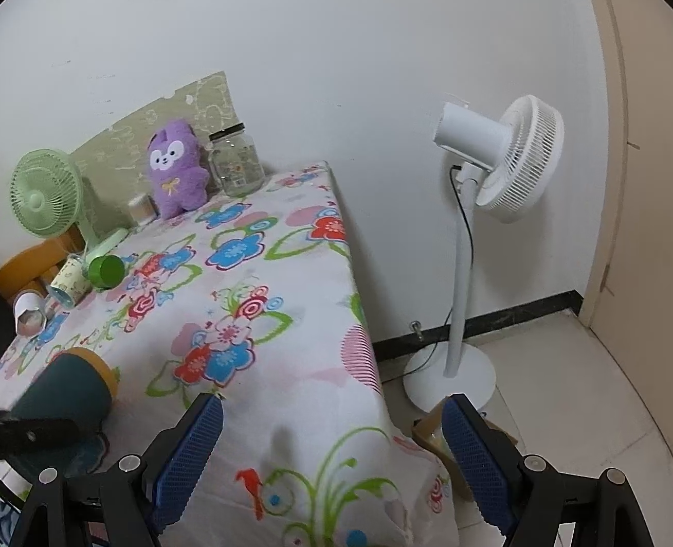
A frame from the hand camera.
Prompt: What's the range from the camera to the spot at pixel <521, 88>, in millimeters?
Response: It's about 626 millimeters away.

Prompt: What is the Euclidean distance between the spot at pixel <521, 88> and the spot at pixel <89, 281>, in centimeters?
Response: Roughly 105.5 centimeters.

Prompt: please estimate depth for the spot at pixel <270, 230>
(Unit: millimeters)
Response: 396 millimeters or so.

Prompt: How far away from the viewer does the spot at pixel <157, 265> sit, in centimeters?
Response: Looks like 41.5 centimeters.

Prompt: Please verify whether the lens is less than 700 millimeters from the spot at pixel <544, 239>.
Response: No.

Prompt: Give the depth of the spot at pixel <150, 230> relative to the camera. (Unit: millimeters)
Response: The camera is 620 millimeters from the spot at pixel <150, 230>.

